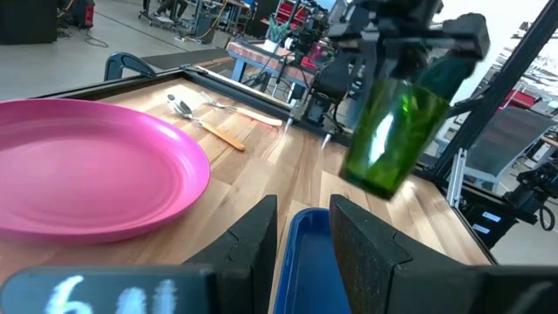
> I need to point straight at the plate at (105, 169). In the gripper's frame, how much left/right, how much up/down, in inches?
You'd move 8.8 in left and 2.8 in down.
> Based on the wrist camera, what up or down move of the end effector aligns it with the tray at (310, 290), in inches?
A correction of 6.8 in down.
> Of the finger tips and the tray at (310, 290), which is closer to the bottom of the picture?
The tray at (310, 290) is nearer the bottom of the picture than the finger tips.
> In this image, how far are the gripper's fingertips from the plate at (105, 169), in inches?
About 12.6 in.
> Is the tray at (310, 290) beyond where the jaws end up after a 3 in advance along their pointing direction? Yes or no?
yes
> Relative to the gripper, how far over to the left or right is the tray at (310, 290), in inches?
From here, 0.8 in right.
